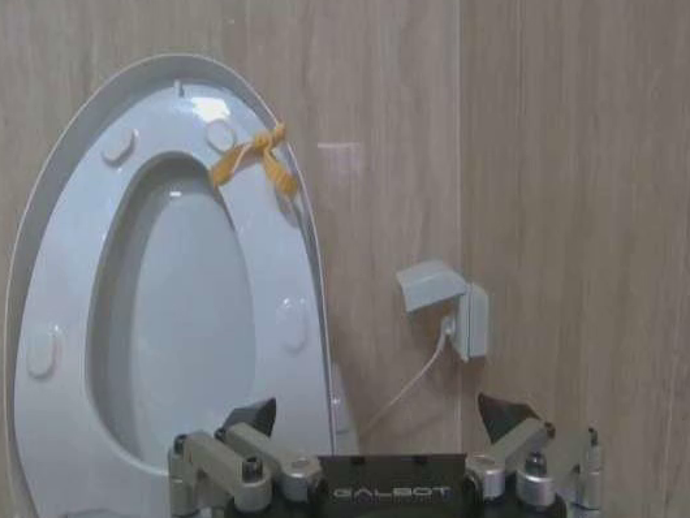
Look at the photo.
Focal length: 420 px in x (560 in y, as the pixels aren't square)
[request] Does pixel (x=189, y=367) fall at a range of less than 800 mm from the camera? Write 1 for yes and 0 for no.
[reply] 1
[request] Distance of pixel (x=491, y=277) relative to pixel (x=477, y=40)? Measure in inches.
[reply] 12
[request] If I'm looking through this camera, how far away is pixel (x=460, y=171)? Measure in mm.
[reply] 844
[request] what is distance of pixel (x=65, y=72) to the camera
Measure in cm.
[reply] 80
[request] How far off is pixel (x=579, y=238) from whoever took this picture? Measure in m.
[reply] 0.45
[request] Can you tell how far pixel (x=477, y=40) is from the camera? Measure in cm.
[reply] 74
